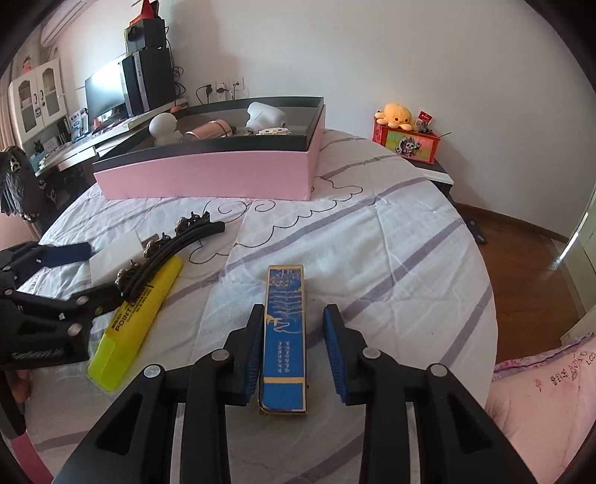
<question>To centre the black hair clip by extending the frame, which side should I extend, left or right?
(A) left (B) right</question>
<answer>(A) left</answer>
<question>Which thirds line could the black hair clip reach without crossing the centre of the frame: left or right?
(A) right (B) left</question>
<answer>(B) left</answer>
